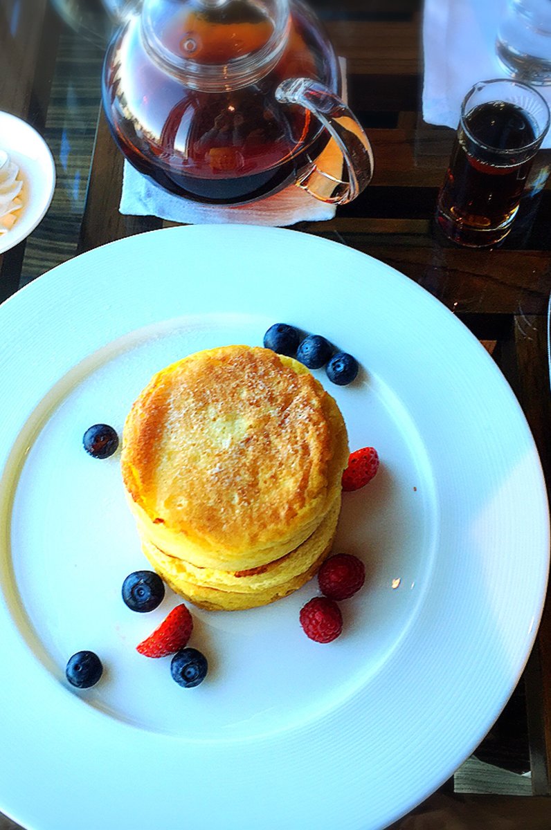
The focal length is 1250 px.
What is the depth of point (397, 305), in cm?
64.3
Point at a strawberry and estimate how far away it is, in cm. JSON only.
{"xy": [169, 634], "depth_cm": 57.9}
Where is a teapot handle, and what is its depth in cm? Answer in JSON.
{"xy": [345, 134], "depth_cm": 60.6}
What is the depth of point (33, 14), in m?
0.77
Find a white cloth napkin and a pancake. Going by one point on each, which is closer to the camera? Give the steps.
White cloth napkin: pixel (219, 215), depth: about 68.1 cm
Pancake: pixel (232, 458), depth: about 55.9 cm
Compare the depths: 55.9 < 68.1
Closer: pancake
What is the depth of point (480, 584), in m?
0.59
